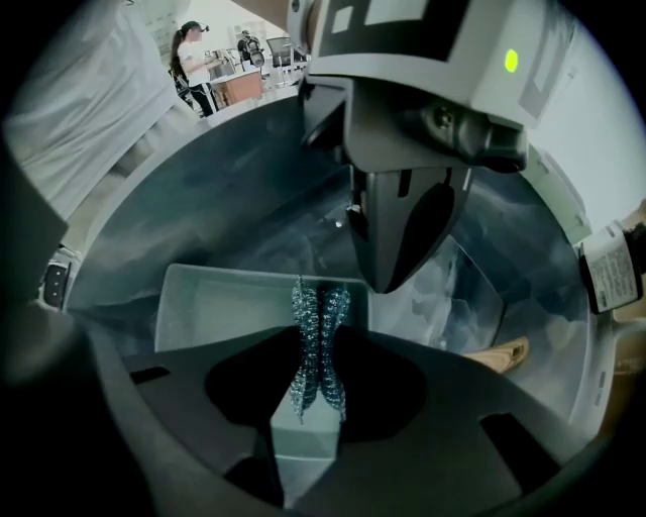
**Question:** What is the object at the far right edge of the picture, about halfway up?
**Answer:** It is a dark bottle with a white label.

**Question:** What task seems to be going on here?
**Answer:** The gripper seems to be moving a sparkly, bluish-silver item into or out of a pale rectangular container.

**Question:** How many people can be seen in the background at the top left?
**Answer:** One person.

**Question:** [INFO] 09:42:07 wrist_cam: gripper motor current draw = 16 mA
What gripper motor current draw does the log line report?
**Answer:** The log line reports a gripper motor current draw of 16 mA.

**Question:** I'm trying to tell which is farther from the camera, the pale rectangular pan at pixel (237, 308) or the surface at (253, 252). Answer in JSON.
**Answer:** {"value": "surface at (253, 252)"}

